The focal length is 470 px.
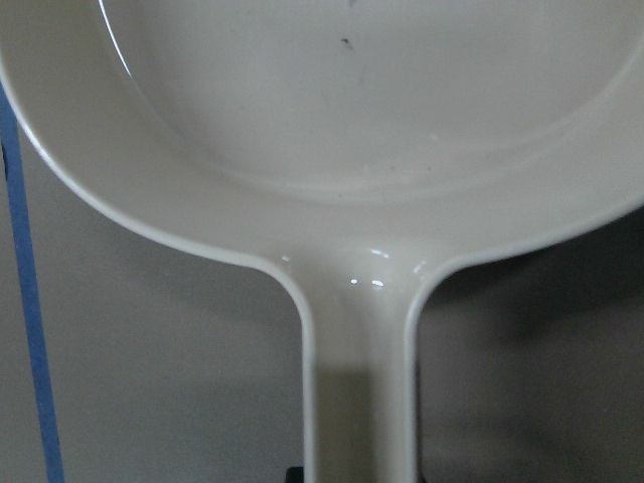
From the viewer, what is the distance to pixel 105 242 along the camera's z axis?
8.31 inches

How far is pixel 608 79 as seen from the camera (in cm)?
15.8

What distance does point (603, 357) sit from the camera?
0.17 m

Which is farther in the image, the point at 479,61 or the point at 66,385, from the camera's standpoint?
the point at 66,385

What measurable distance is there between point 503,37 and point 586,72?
0.03m

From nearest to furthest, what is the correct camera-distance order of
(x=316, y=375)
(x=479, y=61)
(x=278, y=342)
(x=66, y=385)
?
1. (x=316, y=375)
2. (x=479, y=61)
3. (x=278, y=342)
4. (x=66, y=385)

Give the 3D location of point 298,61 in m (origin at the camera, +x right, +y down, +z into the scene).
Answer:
(-0.009, -0.069, 0.178)

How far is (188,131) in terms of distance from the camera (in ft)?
0.60

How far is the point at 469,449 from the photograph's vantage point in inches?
7.29

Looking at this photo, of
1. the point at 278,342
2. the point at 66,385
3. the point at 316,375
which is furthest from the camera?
the point at 66,385

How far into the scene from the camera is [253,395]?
0.666 feet

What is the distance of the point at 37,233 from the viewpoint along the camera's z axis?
218 mm

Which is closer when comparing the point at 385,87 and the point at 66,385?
the point at 385,87

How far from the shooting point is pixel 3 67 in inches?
5.36

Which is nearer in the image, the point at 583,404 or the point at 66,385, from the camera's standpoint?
the point at 583,404

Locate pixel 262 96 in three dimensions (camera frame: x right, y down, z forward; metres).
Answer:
(-0.023, -0.057, 0.181)

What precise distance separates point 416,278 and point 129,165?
9.9 centimetres

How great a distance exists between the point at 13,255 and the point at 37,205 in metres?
0.03

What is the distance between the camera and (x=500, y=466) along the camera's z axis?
0.18m

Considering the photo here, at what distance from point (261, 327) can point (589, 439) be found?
0.13 metres

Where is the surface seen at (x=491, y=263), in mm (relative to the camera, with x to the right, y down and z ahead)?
(64, 7, 177)

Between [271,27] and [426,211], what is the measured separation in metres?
0.09

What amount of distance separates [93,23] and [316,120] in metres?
0.09
